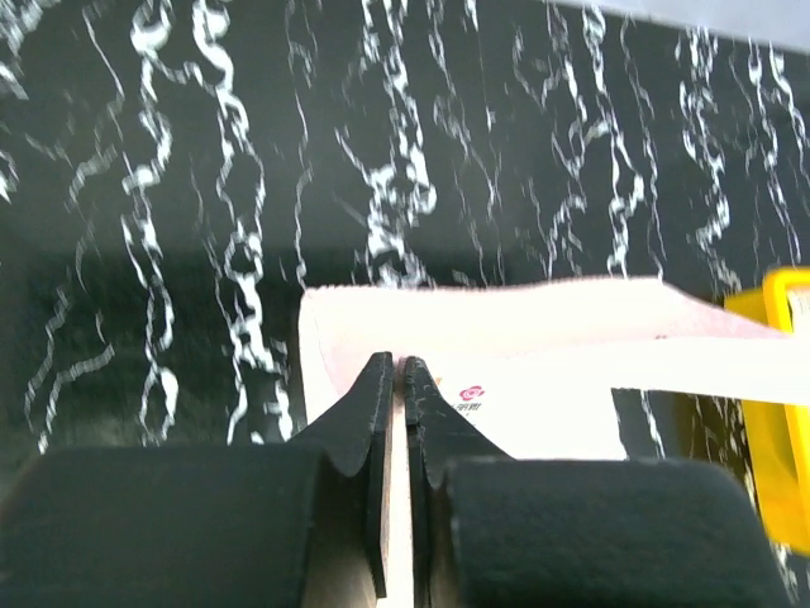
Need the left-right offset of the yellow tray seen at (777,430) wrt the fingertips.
right by 323 mm
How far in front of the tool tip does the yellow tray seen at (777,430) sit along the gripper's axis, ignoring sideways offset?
114 mm
